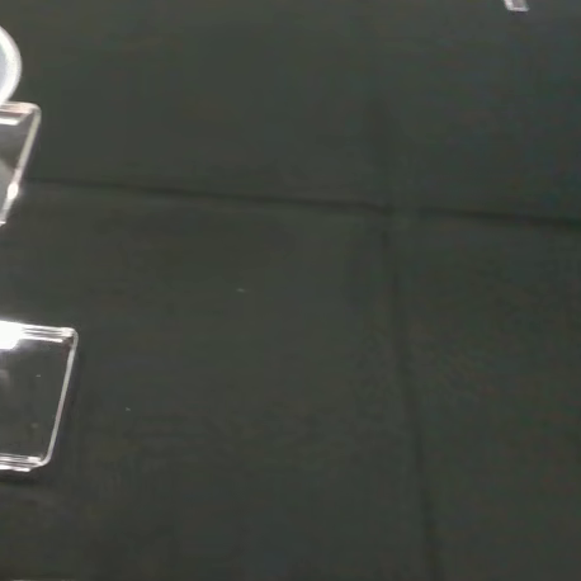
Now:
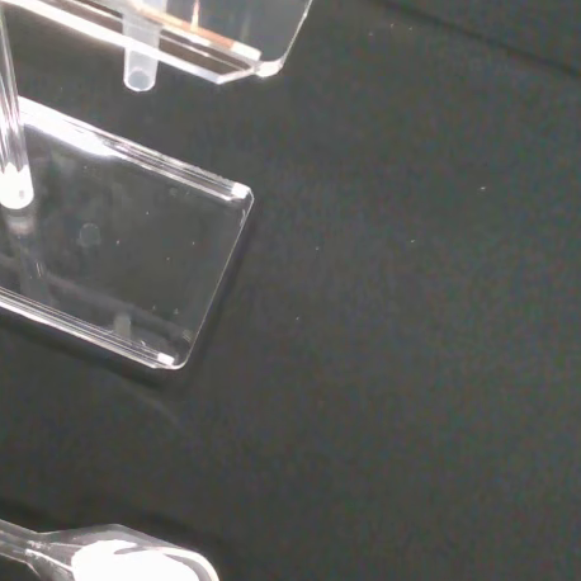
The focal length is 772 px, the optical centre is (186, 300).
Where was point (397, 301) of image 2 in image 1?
[196, 377]
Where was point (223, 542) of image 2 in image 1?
[103, 578]
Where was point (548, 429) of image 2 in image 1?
[321, 434]
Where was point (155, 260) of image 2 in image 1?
[12, 395]
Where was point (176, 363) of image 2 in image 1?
[42, 460]
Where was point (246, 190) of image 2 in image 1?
[71, 331]
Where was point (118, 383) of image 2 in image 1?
[1, 488]
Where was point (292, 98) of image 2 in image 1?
[92, 262]
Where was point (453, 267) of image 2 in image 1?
[230, 344]
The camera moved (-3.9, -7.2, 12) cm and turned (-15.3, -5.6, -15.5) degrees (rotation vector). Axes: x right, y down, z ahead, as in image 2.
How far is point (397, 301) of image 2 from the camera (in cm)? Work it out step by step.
Same point in image 1: (196, 377)
Lens distortion: small
Corrected for the turn = (196, 377) rotated by (15.3, 5.6, 15.5) degrees = (279, 182)
Shift in y = 182 - 301 = -119 px
Pixels from centre = 182 - 300 = -118 px
Depth = (focal length * move down - pixels from centre * move ahead) / shift = (772 * (-7.2) - (-118) * 12) / (-119) = (-5558.4 - (-1416)) / (-119) = -4142.4 / (-119) = 34.8 cm
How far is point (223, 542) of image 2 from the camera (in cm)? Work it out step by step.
Same point in image 1: (103, 578)
Lens distortion: small
Corrected for the turn = (103, 578) rotated by (15.3, 5.6, 15.5) degrees = (141, 342)
Shift in y = 342 - 542 = -200 px
Pixels from centre = 342 - 300 = 42 px
Depth = (focal length * move down - pixels from centre * move ahead) / shift = (772 * (-7.2) - 42 * 12) / (-200) = (-5558.4 - 504) / (-200) = -6062.4 / (-200) = 30.3 cm
